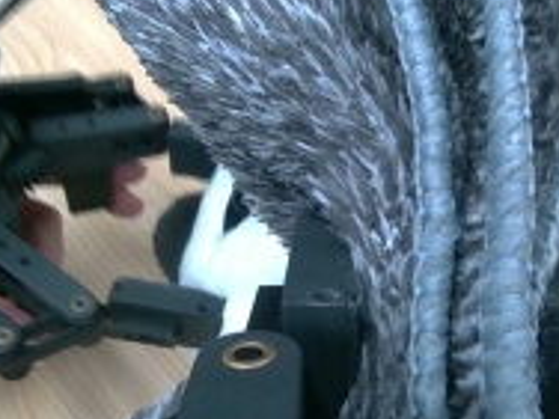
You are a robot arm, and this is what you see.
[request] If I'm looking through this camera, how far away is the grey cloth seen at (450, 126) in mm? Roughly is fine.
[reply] 75 mm
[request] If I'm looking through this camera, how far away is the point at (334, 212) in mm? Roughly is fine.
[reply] 92 mm
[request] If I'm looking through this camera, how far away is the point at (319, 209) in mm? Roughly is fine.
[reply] 96 mm
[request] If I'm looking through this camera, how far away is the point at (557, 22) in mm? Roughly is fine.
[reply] 82 mm
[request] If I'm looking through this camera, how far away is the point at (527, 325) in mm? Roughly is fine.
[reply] 64 mm
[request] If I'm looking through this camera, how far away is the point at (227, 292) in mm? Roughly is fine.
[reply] 207 mm
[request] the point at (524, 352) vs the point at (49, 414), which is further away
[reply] the point at (49, 414)
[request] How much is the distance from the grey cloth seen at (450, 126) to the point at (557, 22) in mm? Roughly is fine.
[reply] 24 mm
